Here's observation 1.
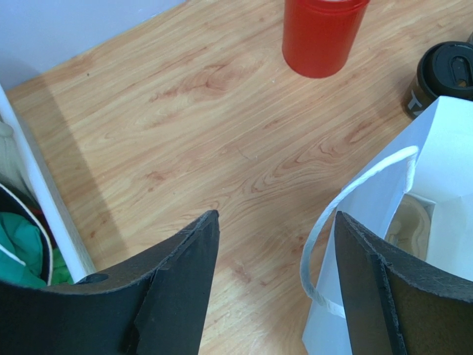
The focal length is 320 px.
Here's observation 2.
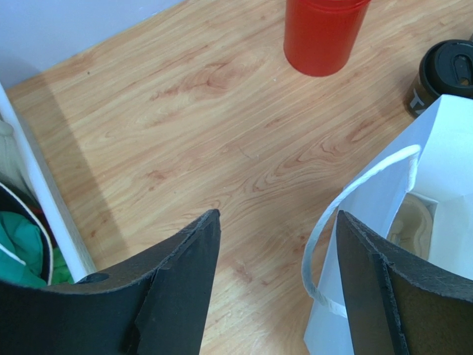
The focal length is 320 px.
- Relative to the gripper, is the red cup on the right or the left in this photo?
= right
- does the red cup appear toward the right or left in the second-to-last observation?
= right
